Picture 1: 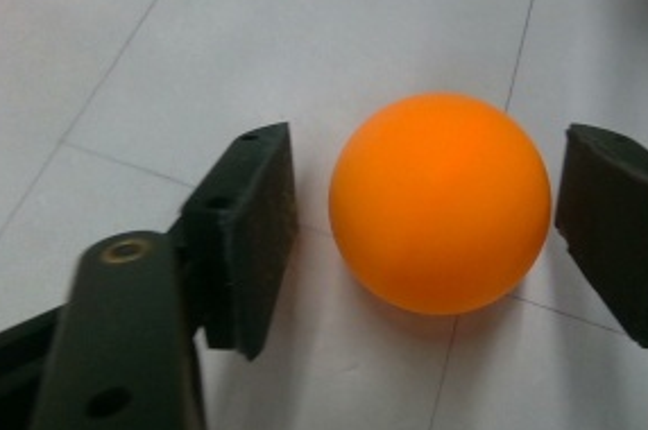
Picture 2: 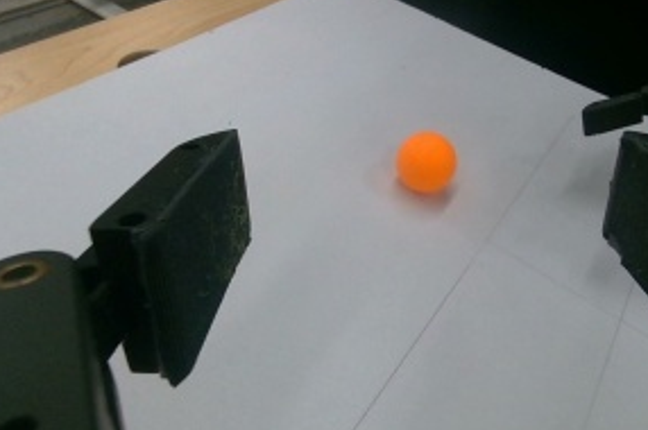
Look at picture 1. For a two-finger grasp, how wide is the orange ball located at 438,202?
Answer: About 3.8cm.
